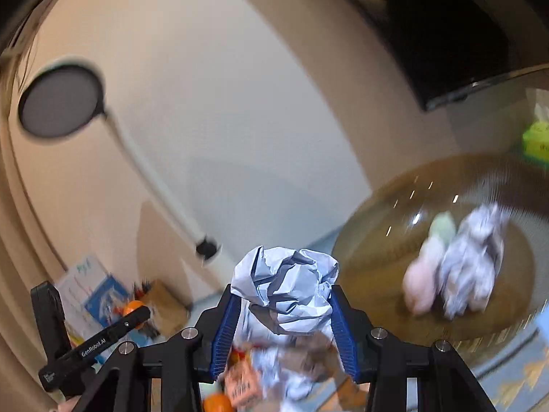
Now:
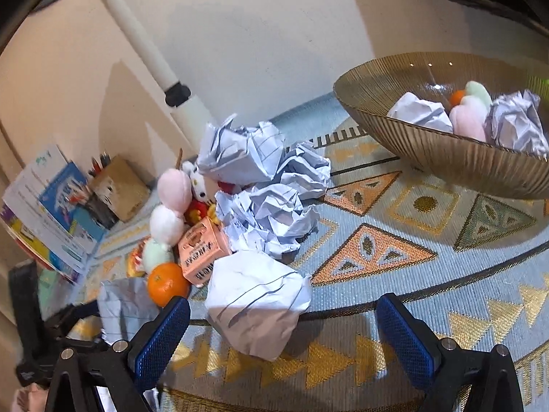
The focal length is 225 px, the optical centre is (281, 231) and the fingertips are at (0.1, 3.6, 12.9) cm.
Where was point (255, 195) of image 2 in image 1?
[279, 356]
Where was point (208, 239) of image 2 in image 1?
[247, 379]
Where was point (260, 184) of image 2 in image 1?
[282, 346]
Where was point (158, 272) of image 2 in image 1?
[211, 400]
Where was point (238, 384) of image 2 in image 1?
out of view
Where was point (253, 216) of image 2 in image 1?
[278, 370]
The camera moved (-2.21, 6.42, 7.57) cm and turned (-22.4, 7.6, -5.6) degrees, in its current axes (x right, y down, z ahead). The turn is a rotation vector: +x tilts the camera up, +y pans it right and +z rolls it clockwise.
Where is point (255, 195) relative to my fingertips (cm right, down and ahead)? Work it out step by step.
In image 1: (279, 356)
Lens distortion: too large to triangulate
Depth ≈ 15.5 cm
Right of the camera = (x - centre x) * depth / focal length = (255 - 281) * 15.5 / 225 = -1.8 cm
Down from the camera = (y - centre y) * depth / focal length = (195 - 231) * 15.5 / 225 = -2.5 cm
Offset = (right, down, depth) - fingertips = (-1.8, -2.5, 15.5) - (0.1, 3.6, 12.9) = (-1.9, -6.1, 2.6) cm
Between the fingers? no
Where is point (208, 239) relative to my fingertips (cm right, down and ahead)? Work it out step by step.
In image 1: (247, 379)
Lens distortion: too large to triangulate
Depth ≈ 18.2 cm
Right of the camera ≈ -6.1 cm
Down from the camera ≈ 0.6 cm
Offset = (right, down, depth) - fingertips = (-6.1, 0.6, 18.2) - (0.1, 3.6, 12.9) = (-6.2, -3.0, 5.3) cm
Between the fingers? no
